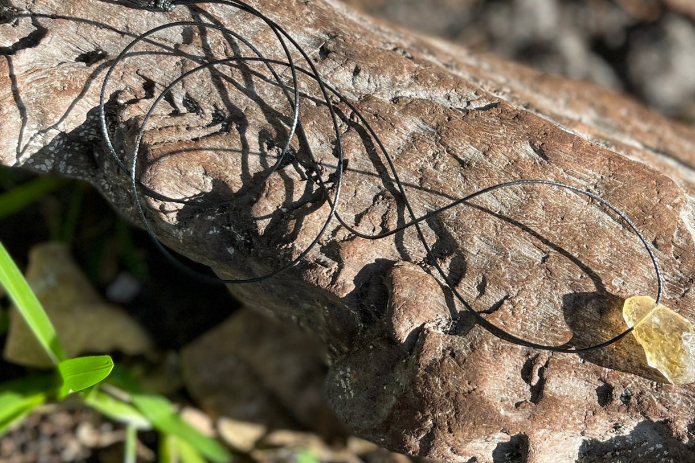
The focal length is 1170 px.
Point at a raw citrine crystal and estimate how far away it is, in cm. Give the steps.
Pixel: (662, 337)
Edge pixels: (633, 297), (693, 379)
Size in the image = √((693 − 633)² + (379 − 297)²) = 102 px
Actual size ≈ 2.2 cm
Distance = focal length × actual size / size in the image = 1170 × 2.2 / 102 = 25.2 cm
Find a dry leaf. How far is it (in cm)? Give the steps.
Pixel: (70, 314)
Edge pixels: (26, 279), (140, 353)
Size in the image = √((140 − 26)² + (353 − 279)²) = 136 px
Actual size ≈ 3.7 cm
Distance = focal length × actual size / size in the image = 1170 × 3.7 / 136 = 31.8 cm
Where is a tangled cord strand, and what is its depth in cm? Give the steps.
Pixel: (305, 144)
Edge pixels: (123, 49), (630, 329)
Size in the image = √((630 − 123)² + (329 − 49)²) = 579 px
Actual size ≈ 12.9 cm
Distance = focal length × actual size / size in the image = 1170 × 12.9 / 579 = 26.1 cm
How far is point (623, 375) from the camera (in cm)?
25.2
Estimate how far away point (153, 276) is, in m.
0.344
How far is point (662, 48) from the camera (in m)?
0.413
